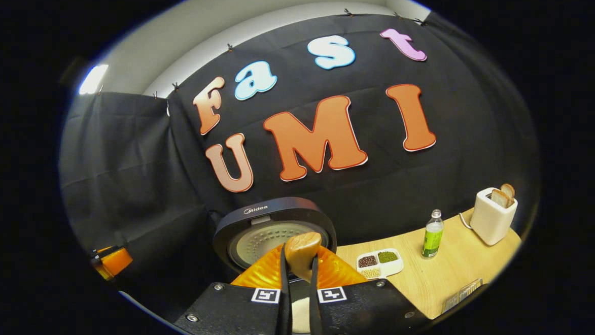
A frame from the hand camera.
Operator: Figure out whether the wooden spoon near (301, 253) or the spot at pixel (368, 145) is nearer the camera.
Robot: wooden spoon near (301, 253)
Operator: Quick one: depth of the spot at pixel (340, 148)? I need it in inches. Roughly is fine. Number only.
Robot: 24
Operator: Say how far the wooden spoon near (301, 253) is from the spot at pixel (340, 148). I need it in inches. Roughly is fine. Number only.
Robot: 22
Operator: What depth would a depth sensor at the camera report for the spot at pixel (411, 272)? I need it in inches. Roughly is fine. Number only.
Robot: 12
